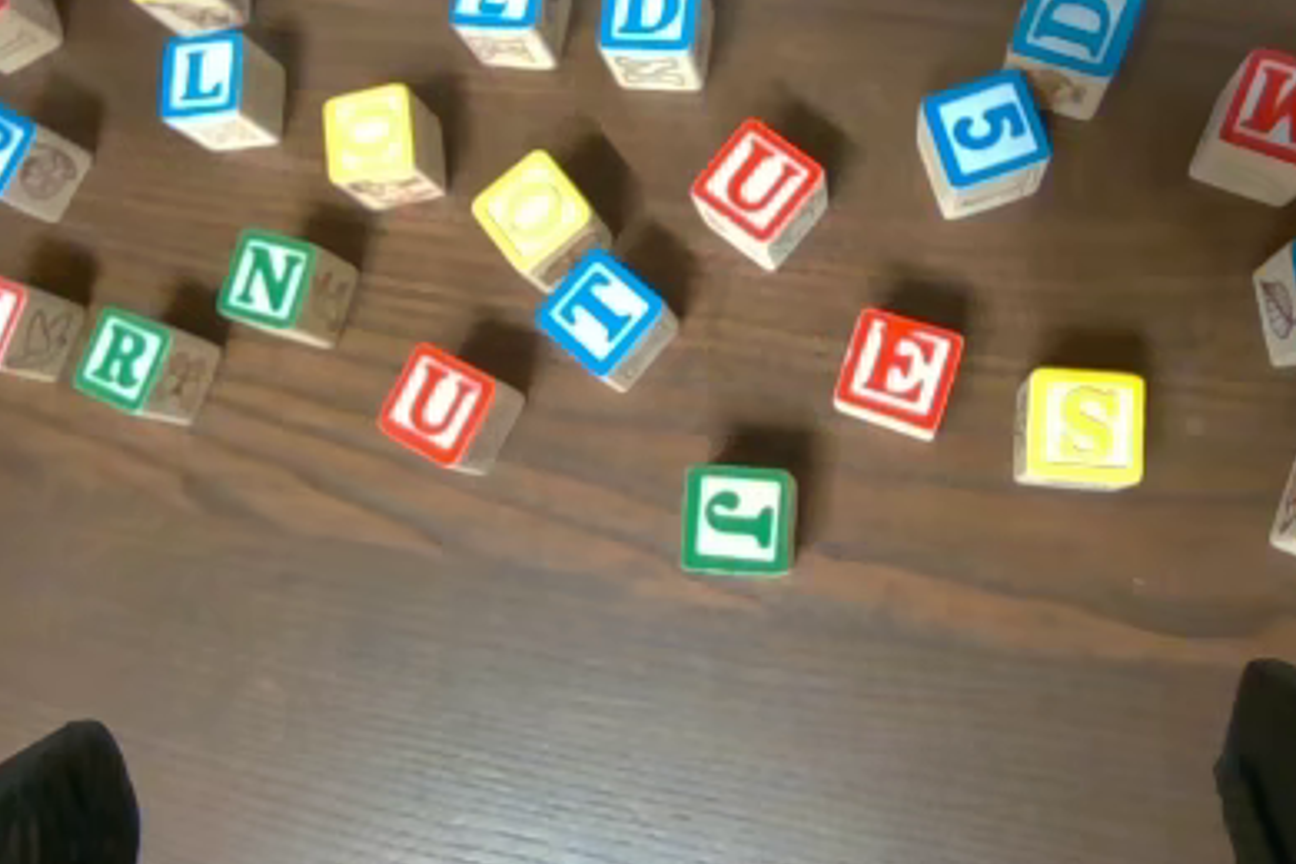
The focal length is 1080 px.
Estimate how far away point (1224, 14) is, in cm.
33.3
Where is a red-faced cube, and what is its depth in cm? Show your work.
Location: (902, 350)
Opposite edges: (882, 422), (916, 321)
Apparent size = √((916 − 882)² + (422 − 321)²) = 107 px
Physical size ≈ 3.0 cm
Distance from the camera = focal length × physical size ÷ apparent size = 1080 × 3.0 ÷ 107 = 30.3 cm
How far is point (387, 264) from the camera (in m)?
0.378
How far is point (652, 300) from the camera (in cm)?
32.4
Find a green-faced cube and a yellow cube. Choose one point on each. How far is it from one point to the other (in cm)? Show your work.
Green-faced cube: at (739, 496), depth ≈ 31.0 cm
Yellow cube: at (1078, 407), depth ≈ 29.4 cm
Difference across the image ≈ 9.5 cm
Depth difference = 31.0 − 29.4 = 1.6 cm
Distance = √(difference across the image² + depth difference²) = √(9.5² + 1.6²) = 9.6 cm
